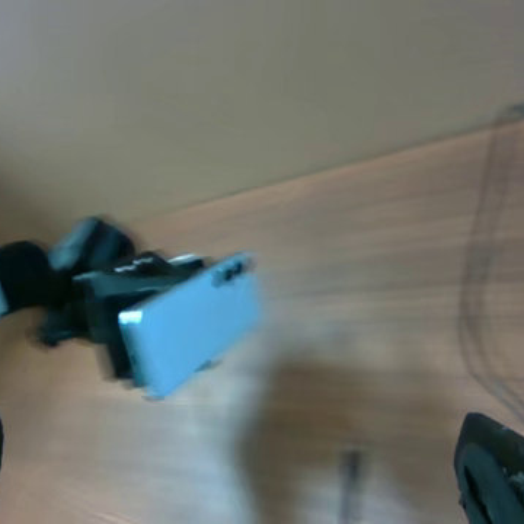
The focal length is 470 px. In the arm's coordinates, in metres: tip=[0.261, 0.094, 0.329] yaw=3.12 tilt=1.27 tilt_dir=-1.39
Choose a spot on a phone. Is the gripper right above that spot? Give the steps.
Phone: pixel (181, 328)
Spot straight below the gripper: below the picture
Gap right in the picture ≈ -0.136 m
Gap up in the picture ≈ 0.168 m
Picture right, in the arm's axes = (cos(yaw), sin(yaw)) = (cos(3.12), sin(3.12)) = (-1.000, 0.022)
Picture up, in the arm's axes = (-sin(yaw), cos(yaw)) = (-0.022, -1.000)
Move = gap right × picture right + gap up × picture up = -0.136 × (-1.000, 0.022) + 0.168 × (-0.022, -1.000) = (0.132, -0.171) m
New position = tip + move = (0.261, 0.094) + (0.132, -0.171) = (0.393, -0.077) m
Length of the move = √(0.132² + (-0.171)²) = 0.216 m
Lined up (within 0.02 m)? 0.216 ≥ 0.02, so no
